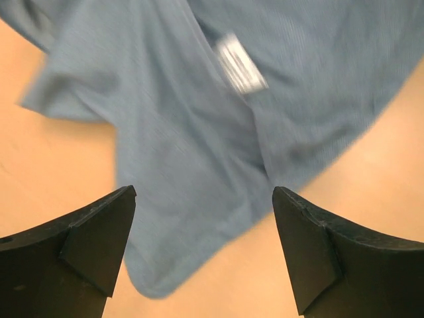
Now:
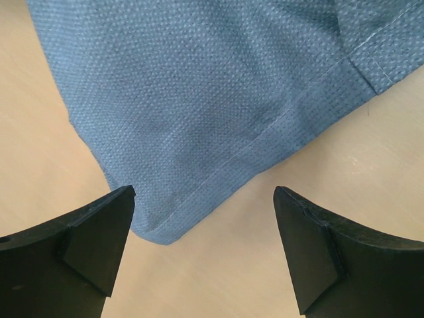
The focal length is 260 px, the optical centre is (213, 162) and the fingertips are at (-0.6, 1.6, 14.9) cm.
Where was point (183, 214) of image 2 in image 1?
[180, 272]
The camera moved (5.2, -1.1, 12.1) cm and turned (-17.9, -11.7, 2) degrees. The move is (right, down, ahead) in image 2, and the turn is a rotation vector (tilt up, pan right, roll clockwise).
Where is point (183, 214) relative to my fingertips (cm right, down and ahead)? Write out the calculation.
Same point in image 1: (180, 272)
Lens distortion: small
Without the rotation = (180, 272) rotated by (17.9, 11.7, -2) degrees = (236, 185)
Shift in x = 236 − 183 = 53 px
Pixels from centre = 236 − 213 = 23 px
Depth = (focal length × move right − pixels from centre × move ahead) / shift = (260 × 5.2 − 23 × 12.1) / 53 = (1352 − 278.3) / 53 = 1073.7 / 53 = 20.3 cm
Right of the camera = (x − centre x) × depth / focal length = (183 − 213) × 20.3 / 260 = -2.3 cm
Down from the camera = (y − centre y) × depth / focal length = (214 − 162) × 20.3 / 260 = 4.1 cm
Offset = (right, down, depth) − fingertips = (-2.3, 4.1, 20.3) − (-0.6, 1.6, 14.9) = (-1.7, 2.5, 5.4) cm
Between the fingers? no
